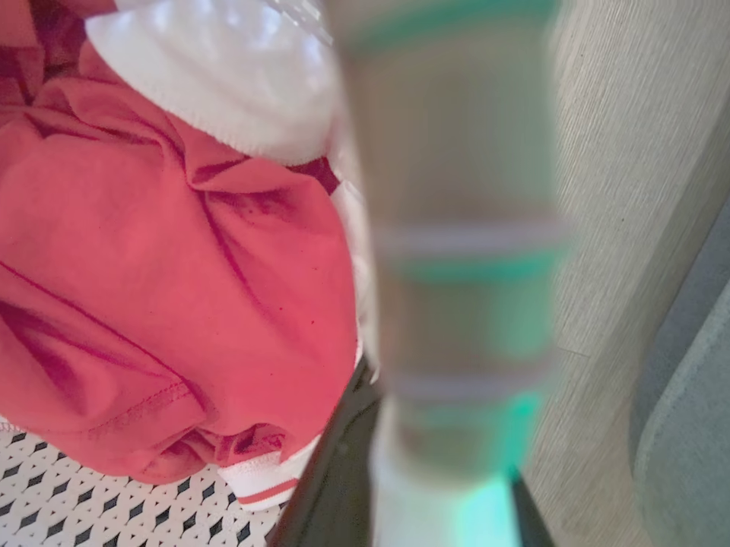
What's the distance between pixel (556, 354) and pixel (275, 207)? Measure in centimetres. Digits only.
28.2
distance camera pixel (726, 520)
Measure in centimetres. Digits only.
14.0
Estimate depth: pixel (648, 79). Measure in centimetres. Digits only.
26.0
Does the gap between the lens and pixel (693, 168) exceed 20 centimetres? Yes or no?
Yes
